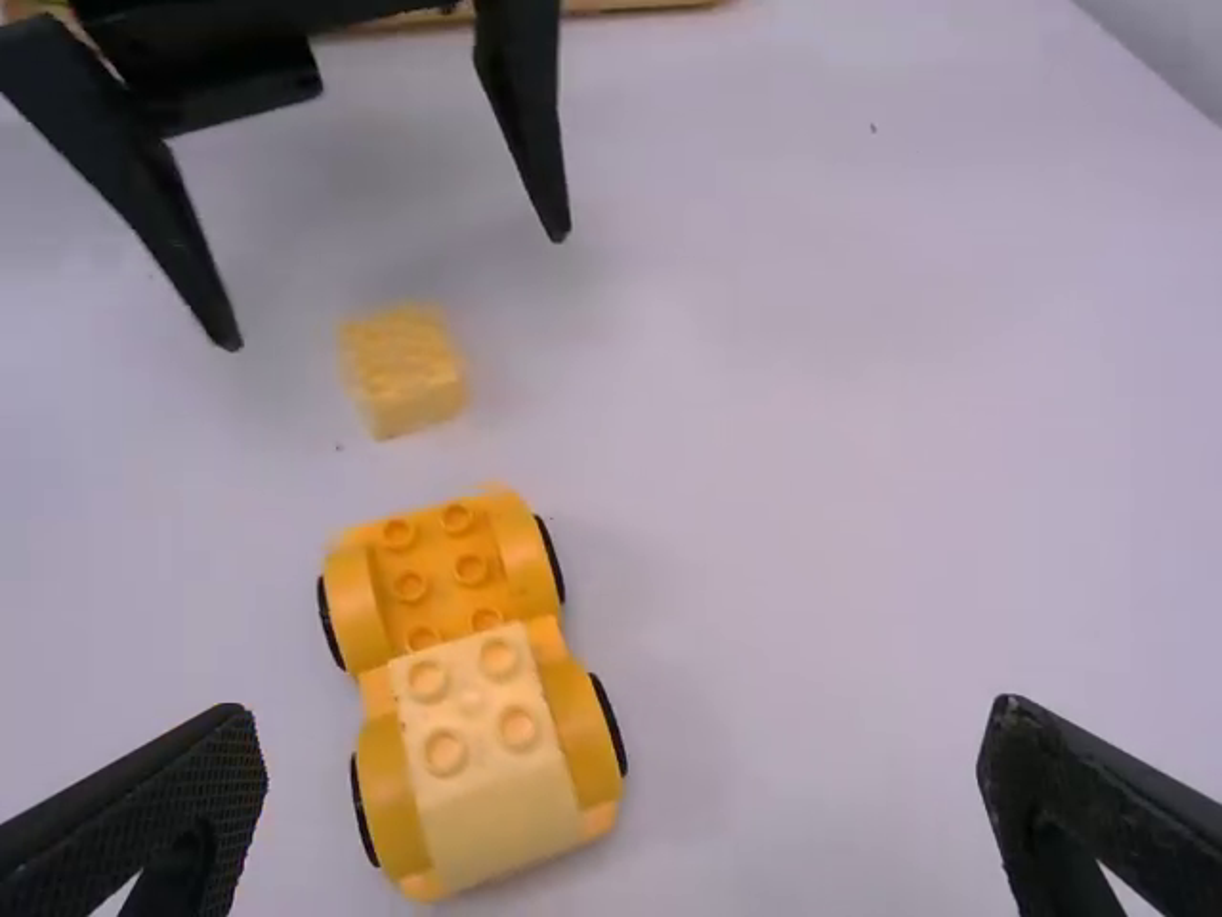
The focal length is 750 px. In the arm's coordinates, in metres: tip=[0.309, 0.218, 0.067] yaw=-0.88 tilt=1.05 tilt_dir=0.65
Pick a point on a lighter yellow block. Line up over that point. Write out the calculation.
Lighter yellow block: at (485, 759)
Spot straight below the gripper: (593, 844)
Gap right in the picture ≈ -0.024 m
Gap up in the picture ≈ 0.013 m
Picture right, in the arm's axes = (cos(yaw), sin(yaw)) = (cos(-0.88), sin(-0.88)) = (0.637, -0.771)
Picture up, in the arm's axes = (-sin(yaw), cos(yaw)) = (0.771, 0.637)
Move = gap right × picture right + gap up × picture up = -0.024 × (0.637, -0.771) + 0.013 × (0.771, 0.637) = (-0.005, 0.027) m
Target = tip + move = (0.309, 0.218) + (-0.005, 0.027) = (0.304, 0.245) m
Length of the move = √((-0.005)² + 0.027²) = 0.027 m
Lined up to begin with (within 0.02 m)? 0.027 ≥ 0.02, so no
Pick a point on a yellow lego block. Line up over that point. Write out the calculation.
Yellow lego block: at (405, 377)
Spot straight below the gripper: (593, 844)
Gap right in the picture ≈ -0.061 m
Gap up in the picture ≈ 0.129 m
Picture right, in the arm's axes = (cos(yaw), sin(yaw)) = (cos(-0.88), sin(-0.88)) = (0.637, -0.771)
Picture up, in the arm's axes = (-sin(yaw), cos(yaw)) = (0.771, 0.637)
Move = gap right × picture right + gap up × picture up = -0.061 × (0.637, -0.771) + 0.129 × (0.771, 0.637) = (0.061, 0.129) m
Target = tip + move = (0.309, 0.218) + (0.061, 0.129) = (0.370, 0.347) m
Length of the move = √(0.061² + 0.129²) = 0.143 m
Lined up to begin with (within 0.02 m)? 0.143 ≥ 0.02, so no
